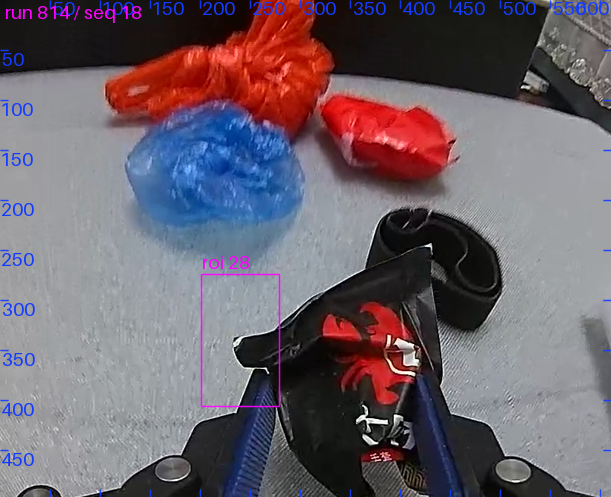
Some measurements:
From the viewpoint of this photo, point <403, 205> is 24.9 centimetres away.
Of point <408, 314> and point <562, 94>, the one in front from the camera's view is point <408, 314>.
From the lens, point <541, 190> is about 27.6 centimetres away.
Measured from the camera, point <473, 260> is 19.5 centimetres away.
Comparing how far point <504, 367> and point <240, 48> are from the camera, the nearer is point <504, 367>.
